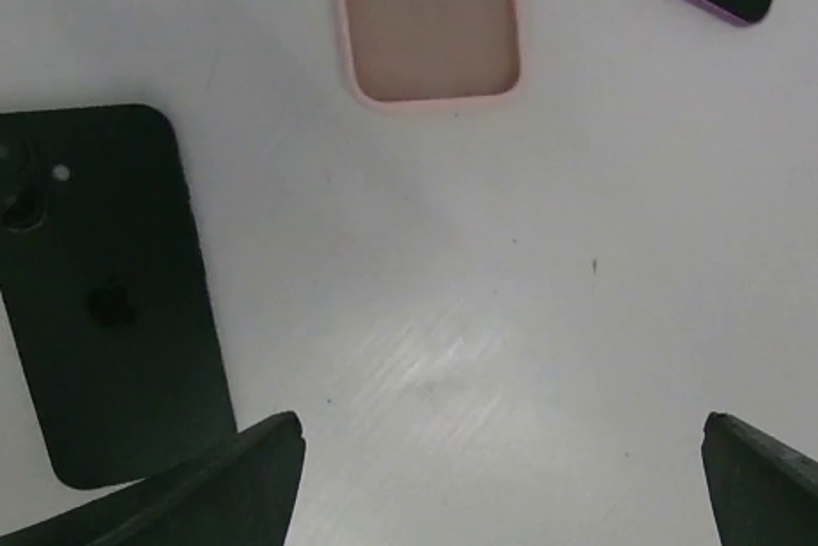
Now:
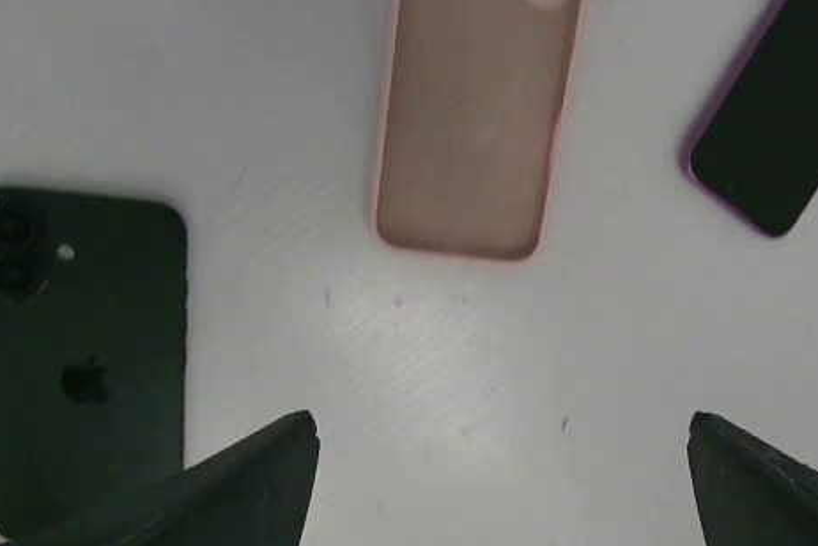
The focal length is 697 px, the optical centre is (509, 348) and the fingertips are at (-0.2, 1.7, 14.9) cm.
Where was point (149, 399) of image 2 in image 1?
[177, 311]
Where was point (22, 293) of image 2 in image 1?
[27, 222]
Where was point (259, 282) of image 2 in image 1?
[257, 168]
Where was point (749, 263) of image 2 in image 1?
[734, 55]
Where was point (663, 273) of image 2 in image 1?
[652, 83]
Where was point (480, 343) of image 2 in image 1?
[490, 191]
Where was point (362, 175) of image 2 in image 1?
[330, 35]
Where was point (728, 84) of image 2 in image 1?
out of view
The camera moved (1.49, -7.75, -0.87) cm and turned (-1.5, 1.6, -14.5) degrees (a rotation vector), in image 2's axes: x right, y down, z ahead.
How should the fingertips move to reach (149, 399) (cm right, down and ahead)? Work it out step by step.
Same point in image 1: (177, 311)
Lens distortion: small
Without the rotation = (177, 311) rotated by (1.5, -1.6, 14.5) degrees = (174, 206)
Disparity in y = 206 - 399 = -193 px
Pixels from centre = 206 - 348 = -142 px
Depth = (focal length · move down - pixels from centre · move ahead) / disparity = (697 · (-7.75) - (-142) · (-0.87)) / (-193) = (-5401.75 - 123.54) / (-193) = -5525.29 / (-193) = 28.6 cm
Right of the camera = (x - centre x) · depth / focal length = (149 - 509) · 28.6 / 697 = -14.8 cm
Down from the camera = (y - centre y) · depth / focal length = (399 - 348) · 28.6 / 697 = 2.1 cm
From the fingertips = (right, down, depth) - fingertips = (-14.8, 2.1, 28.6) - (-0.2, 1.7, 14.9) = (-14.6, 0.4, 13.7) cm
Between the fingers? no
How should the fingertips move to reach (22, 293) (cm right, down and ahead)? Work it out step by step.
Same point in image 1: (27, 222)
Lens distortion: small
Without the rotation = (27, 222) rotated by (1.5, -1.6, 14.5) degrees = (45, 78)
Disparity in y = 78 - 293 = -215 px
Pixels from centre = 78 - 348 = -270 px
Depth = (focal length · move down - pixels from centre · move ahead) / disparity = (697 · (-7.75) - (-270) · (-0.87)) / (-215) = (-5401.75 - 234.9) / (-215) = -5636.65 / (-215) = 26.2 cm
Right of the camera ≈ -18.6 cm
Down from the camera ≈ -2.1 cm
From the fingertips = (right, down, depth) - fingertips = (-18.6, -2.1, 26.2) - (-0.2, 1.7, 14.9) = (-18.4, -3.8, 11.3) cm
Between the fingers? no
